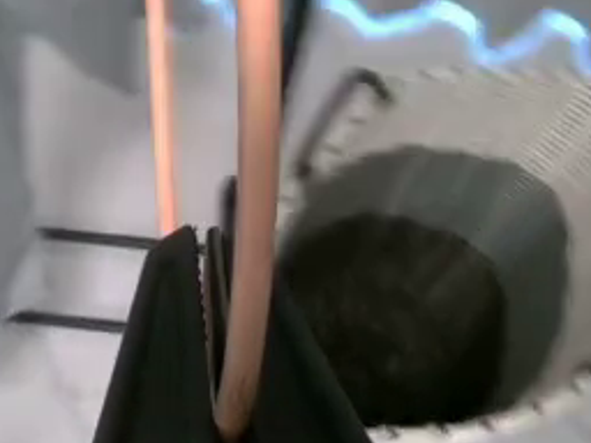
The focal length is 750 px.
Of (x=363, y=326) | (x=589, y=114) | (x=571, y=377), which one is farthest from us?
(x=363, y=326)

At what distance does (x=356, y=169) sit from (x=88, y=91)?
1.865ft

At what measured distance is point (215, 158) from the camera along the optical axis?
1271 millimetres

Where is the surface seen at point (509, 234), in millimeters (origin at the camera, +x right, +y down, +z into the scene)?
(273, 19, 1060)

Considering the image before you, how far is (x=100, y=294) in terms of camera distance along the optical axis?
1121 mm

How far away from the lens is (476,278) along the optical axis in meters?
1.11

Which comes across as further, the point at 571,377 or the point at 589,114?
the point at 589,114

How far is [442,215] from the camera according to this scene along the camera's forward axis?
3.559ft

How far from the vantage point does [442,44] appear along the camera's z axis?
1.46 m

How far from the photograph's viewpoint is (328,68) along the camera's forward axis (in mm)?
1395

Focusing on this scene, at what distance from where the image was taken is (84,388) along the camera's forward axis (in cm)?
105.4

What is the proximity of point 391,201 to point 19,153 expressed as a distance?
1.748 ft

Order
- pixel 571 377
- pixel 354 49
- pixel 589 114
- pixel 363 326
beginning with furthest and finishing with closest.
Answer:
pixel 354 49
pixel 363 326
pixel 589 114
pixel 571 377

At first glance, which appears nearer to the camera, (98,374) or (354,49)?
(98,374)

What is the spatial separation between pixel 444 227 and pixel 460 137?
0.617ft

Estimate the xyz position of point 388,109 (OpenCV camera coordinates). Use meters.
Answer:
(0.095, -0.120, 0.850)

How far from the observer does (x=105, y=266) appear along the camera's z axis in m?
1.14

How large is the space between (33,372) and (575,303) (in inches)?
28.25

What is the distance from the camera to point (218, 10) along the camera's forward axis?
1.41 meters

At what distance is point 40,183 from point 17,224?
1.479 ft

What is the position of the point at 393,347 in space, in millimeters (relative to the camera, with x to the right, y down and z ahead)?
(140, 188, 1149)

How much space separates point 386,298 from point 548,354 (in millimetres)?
346
